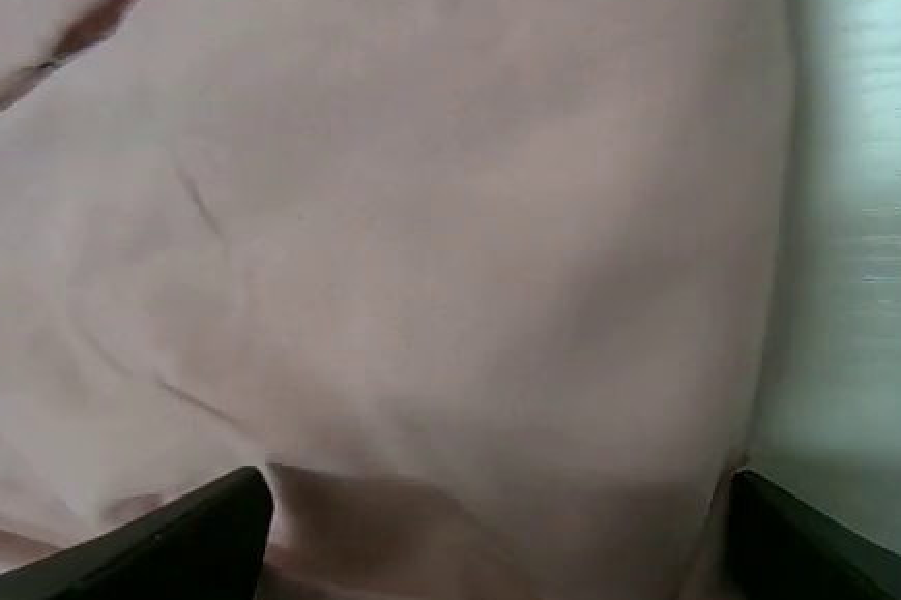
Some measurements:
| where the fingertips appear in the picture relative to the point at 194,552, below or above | above |
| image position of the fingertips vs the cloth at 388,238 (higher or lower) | lower |
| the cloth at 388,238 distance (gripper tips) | 5.0 centimeters |
